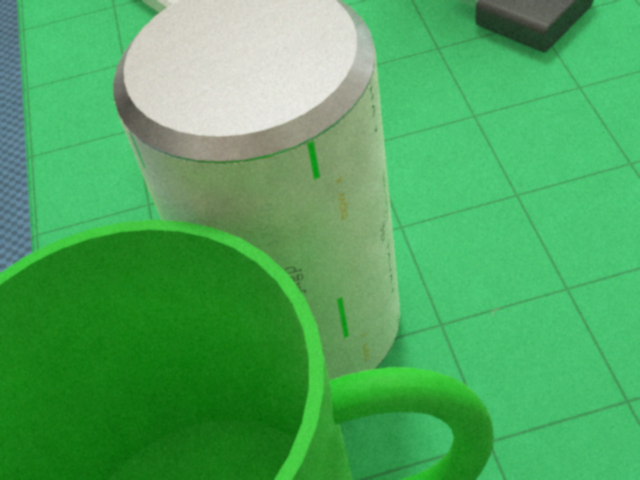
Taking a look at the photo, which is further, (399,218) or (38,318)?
(399,218)

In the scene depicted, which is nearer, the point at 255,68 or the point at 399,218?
the point at 255,68

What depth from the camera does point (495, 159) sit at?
35.3 cm

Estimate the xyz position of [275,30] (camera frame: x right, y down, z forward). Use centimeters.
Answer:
(-1.1, -5.2, 22.5)

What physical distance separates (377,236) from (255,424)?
7.9 centimetres

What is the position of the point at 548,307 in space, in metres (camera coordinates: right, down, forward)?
(0.078, 0.023, 0.308)

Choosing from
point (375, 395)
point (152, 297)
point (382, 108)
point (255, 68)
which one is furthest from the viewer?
point (382, 108)

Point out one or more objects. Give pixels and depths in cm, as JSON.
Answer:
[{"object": "can", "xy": [274, 150], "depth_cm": 20.4}]

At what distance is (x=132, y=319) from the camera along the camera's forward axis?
0.24 meters

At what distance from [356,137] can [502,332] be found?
0.12m

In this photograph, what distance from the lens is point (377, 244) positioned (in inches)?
10.08

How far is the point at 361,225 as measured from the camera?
241 mm

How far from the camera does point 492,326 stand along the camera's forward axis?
12.05 inches

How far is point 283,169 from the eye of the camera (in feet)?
0.69

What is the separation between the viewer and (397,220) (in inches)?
13.38

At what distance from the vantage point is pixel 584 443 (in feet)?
0.91

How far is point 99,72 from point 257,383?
209 mm

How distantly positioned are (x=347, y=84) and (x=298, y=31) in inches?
0.91
